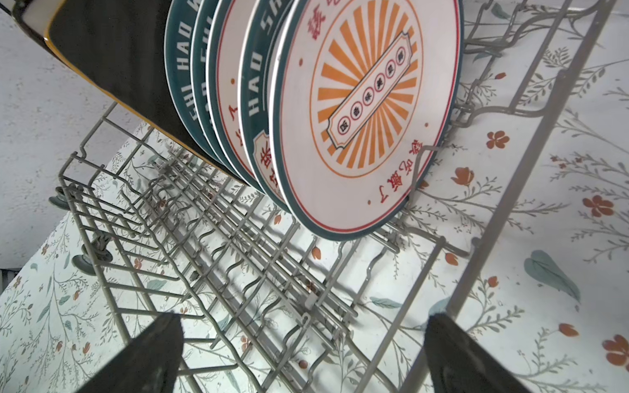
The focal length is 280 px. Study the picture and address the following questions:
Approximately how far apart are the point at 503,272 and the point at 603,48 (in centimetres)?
19.3

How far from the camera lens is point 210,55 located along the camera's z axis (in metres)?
0.147

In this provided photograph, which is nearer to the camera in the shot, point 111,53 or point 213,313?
point 111,53

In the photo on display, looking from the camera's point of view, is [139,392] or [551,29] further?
[551,29]

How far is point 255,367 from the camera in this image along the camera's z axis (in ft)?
0.816

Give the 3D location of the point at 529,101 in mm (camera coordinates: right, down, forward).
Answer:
(180, -75, 233)

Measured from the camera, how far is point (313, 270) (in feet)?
0.845

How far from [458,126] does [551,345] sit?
0.155 m

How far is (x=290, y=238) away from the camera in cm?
27.2

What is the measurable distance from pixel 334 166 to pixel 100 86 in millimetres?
172

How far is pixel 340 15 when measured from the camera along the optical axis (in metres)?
0.136

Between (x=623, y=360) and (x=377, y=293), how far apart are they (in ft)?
0.448

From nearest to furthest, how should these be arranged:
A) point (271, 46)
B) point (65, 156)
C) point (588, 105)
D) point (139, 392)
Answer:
point (139, 392) < point (271, 46) < point (588, 105) < point (65, 156)

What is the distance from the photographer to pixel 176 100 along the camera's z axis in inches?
7.61

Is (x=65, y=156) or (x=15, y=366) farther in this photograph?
(x=65, y=156)

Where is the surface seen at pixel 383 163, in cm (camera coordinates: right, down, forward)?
(5.3, -2.5, 21.7)

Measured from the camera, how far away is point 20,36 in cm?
38.4

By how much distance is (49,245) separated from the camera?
461 millimetres

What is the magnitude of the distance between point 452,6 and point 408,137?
0.293 ft

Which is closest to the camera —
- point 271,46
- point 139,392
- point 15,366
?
point 139,392

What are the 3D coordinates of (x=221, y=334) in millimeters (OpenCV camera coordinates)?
(-80, 110, 246)

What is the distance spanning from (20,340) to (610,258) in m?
0.658

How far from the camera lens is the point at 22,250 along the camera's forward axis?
52.4cm
